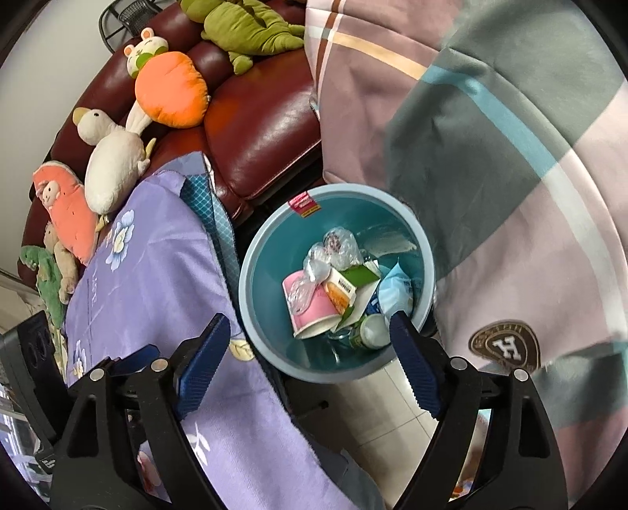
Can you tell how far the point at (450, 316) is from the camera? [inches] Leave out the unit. 7.9
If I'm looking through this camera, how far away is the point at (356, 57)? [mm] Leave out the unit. 196
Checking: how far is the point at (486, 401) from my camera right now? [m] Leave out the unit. 0.055
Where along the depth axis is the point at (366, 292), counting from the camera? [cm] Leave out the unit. 35.3
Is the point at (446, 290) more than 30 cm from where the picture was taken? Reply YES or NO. NO
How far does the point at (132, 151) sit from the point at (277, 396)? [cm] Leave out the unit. 74.9
